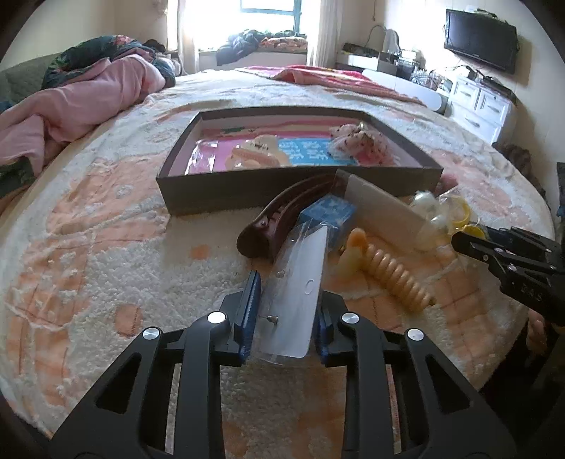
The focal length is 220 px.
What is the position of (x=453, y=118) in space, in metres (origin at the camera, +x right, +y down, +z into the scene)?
(1.363, -0.847, 1.172)

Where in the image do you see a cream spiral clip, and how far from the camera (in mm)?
(392, 272), 127 mm

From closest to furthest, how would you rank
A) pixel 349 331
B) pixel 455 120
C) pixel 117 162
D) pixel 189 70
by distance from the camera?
pixel 349 331 → pixel 117 162 → pixel 455 120 → pixel 189 70

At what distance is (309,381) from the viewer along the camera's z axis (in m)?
0.09

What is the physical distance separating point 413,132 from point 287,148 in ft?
1.22

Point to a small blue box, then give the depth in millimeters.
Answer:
(326, 213), 147 millimeters

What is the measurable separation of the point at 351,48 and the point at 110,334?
340.5 centimetres

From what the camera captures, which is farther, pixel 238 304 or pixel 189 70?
pixel 189 70

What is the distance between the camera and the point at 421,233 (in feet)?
0.45

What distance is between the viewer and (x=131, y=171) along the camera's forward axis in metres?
0.25

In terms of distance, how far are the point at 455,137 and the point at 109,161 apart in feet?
2.87

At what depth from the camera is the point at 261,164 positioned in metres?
0.20

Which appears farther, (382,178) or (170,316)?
(382,178)

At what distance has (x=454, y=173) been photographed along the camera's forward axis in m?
0.29

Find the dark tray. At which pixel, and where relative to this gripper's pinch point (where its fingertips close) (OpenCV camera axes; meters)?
(247, 192), offset (-0.029, -0.062, 0.049)

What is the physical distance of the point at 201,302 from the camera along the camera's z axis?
0.12 metres

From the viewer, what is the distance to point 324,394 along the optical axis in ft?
0.29

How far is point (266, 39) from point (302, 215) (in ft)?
9.95

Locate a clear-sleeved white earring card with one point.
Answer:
[300,282]

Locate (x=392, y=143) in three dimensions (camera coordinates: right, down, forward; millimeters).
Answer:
(171, -126, 291)

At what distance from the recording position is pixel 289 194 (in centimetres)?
15.5
